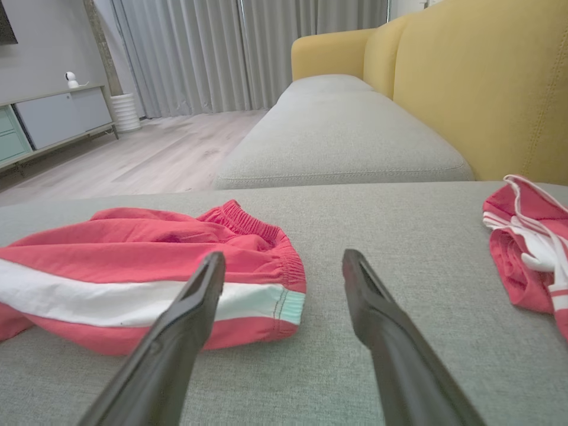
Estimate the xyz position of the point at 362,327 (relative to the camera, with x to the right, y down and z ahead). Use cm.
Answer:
(2.3, 3.3, 8.2)

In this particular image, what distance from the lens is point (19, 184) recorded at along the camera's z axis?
189.9 centimetres

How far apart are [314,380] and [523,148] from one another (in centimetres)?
55.6

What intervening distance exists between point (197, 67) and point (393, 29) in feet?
8.863

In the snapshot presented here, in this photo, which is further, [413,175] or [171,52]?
[171,52]

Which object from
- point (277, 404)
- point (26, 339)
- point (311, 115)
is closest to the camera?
point (277, 404)

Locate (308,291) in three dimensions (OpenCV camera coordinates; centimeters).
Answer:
(1.9, 6.2, 22.5)

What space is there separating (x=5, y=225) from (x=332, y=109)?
2.967 feet

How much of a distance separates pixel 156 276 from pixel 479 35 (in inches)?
30.28

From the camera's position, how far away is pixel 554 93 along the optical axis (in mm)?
443

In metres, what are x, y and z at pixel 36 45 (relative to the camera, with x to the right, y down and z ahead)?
(-2.018, -1.368, 2.356)

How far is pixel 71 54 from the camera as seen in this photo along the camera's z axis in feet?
8.802

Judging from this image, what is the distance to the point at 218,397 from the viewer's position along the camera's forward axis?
0.161 m

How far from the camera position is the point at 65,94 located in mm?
2276

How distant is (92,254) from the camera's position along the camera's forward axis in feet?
0.701

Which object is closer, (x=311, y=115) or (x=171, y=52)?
(x=311, y=115)

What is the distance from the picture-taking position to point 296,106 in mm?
1158

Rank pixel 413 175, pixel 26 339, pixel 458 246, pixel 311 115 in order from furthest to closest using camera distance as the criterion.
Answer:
pixel 311 115, pixel 413 175, pixel 458 246, pixel 26 339

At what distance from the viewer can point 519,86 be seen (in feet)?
1.614

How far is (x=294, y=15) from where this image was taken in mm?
3214

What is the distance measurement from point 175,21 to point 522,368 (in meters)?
4.136

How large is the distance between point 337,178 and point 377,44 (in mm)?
1598
